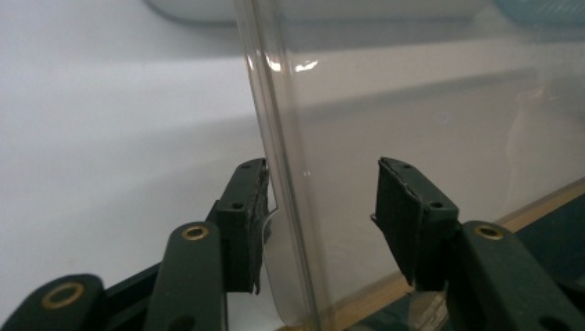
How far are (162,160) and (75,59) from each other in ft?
0.205

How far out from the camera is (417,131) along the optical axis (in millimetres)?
202

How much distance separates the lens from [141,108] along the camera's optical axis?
135 millimetres

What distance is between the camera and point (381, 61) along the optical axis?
0.202 meters

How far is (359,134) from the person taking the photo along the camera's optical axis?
0.183 meters

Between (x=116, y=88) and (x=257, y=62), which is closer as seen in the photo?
(x=116, y=88)

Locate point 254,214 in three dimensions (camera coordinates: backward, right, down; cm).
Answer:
(-8.0, -1.0, 1.3)

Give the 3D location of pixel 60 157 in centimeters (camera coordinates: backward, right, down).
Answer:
(-11.8, -9.2, -0.3)

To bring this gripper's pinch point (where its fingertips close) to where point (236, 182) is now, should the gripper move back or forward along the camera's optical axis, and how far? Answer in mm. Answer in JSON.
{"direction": "back", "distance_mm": 26}

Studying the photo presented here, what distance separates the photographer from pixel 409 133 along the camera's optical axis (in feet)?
0.653

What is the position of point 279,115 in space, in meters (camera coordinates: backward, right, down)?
(-0.165, -0.007, -0.027)

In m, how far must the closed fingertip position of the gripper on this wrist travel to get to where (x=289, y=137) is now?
0.059

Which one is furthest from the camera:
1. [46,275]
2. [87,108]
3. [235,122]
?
[235,122]

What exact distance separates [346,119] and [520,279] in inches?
5.40

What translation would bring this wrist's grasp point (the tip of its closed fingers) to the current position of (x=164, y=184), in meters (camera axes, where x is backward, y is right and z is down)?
(-0.016, -0.066, 0.002)

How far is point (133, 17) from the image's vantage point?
6.28 inches

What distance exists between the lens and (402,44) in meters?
0.216

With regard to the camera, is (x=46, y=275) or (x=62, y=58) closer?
(x=46, y=275)

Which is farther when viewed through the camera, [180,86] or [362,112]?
[362,112]

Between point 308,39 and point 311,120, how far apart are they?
0.166 feet

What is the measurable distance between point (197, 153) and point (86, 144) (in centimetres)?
4.5

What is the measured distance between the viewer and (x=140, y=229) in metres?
0.119

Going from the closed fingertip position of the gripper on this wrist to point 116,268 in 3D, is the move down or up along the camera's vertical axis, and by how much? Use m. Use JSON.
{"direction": "down", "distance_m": 0.032}

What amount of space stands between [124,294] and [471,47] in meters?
0.297

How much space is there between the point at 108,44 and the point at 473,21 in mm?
287

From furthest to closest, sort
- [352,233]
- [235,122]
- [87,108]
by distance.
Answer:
[352,233] > [235,122] > [87,108]

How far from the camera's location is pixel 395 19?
0.219 metres
